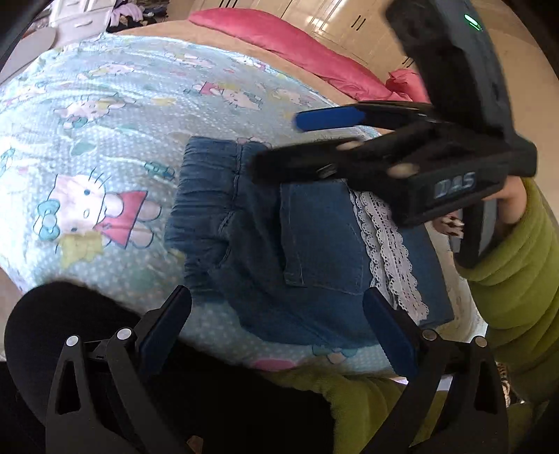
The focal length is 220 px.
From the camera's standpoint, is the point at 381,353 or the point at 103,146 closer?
the point at 103,146

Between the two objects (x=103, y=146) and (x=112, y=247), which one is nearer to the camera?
(x=112, y=247)

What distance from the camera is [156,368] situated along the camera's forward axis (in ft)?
0.196

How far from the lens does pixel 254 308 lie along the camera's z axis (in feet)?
0.405

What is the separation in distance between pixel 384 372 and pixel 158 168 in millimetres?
304

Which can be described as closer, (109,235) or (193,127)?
(109,235)

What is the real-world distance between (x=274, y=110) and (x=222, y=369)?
0.363 m

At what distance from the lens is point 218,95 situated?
0.279 metres

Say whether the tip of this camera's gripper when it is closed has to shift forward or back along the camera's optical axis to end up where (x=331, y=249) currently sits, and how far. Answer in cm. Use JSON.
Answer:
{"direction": "forward", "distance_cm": 5.6}

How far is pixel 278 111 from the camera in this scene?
0.328 meters

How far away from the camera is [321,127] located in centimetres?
16.4

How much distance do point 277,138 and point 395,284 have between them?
237mm

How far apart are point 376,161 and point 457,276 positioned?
45.0cm

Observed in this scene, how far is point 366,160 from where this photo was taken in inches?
2.64

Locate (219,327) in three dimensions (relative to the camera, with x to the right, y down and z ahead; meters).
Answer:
(-0.039, 0.064, 0.128)

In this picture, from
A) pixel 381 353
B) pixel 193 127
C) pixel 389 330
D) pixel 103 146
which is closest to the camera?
pixel 389 330

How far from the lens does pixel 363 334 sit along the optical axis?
0.156m

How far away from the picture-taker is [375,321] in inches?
3.58

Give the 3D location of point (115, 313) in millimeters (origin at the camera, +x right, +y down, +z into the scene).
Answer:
(-99, 51, 96)

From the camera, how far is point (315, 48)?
74.1 centimetres

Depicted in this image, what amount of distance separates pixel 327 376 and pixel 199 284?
0.401 ft

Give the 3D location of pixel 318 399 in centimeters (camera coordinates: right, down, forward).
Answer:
(3.0, 12.5, 12.0)

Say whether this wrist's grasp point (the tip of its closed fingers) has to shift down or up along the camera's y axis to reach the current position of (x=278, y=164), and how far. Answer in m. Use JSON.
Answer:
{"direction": "up", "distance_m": 0.064}

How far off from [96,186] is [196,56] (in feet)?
1.455

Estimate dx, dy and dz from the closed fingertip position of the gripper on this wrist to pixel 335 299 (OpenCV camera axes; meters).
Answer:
(0.045, 0.019, 0.026)

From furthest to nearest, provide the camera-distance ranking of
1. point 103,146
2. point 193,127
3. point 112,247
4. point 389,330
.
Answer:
point 193,127 → point 103,146 → point 112,247 → point 389,330

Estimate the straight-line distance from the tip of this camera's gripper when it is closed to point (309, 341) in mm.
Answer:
52
